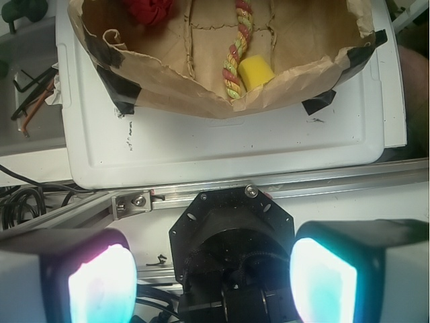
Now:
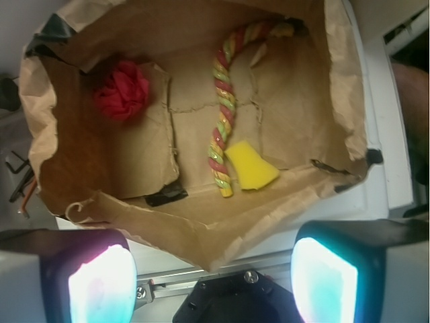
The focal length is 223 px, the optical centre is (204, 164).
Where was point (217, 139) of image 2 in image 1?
[233, 52]
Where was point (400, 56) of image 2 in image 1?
[400, 36]
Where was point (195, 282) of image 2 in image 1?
[195, 194]
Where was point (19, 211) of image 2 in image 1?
[20, 129]
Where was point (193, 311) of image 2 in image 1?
[191, 222]
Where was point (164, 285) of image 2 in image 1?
[164, 198]
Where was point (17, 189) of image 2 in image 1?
[20, 107]
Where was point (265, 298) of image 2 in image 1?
[262, 213]
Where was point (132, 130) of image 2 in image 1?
[151, 39]
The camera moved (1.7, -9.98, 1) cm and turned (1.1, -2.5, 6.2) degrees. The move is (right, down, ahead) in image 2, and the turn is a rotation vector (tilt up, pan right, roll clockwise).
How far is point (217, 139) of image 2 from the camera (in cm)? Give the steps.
Same point in image 1: (233, 52)
Lens distortion: small
With the camera's turn undone = (233, 52) rotated by (-1.1, 2.5, -6.2) degrees = (231, 54)
Parallax in y = 54 − 139 = -85 px
Pixels from centre = 54 − 164 = -110 px
Depth = (focal length × move down − pixels from centre × move ahead) ÷ parallax = (223 × (-9.98) − (-110) × 1) ÷ (-85) = (-2225.54 − (-110)) ÷ (-85) = -2115.54 ÷ (-85) = 24.9 cm
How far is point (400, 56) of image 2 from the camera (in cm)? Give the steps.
Same point in image 1: (400, 36)
Lens distortion: too large to triangulate
Estimated depth ≈ 41.2 cm
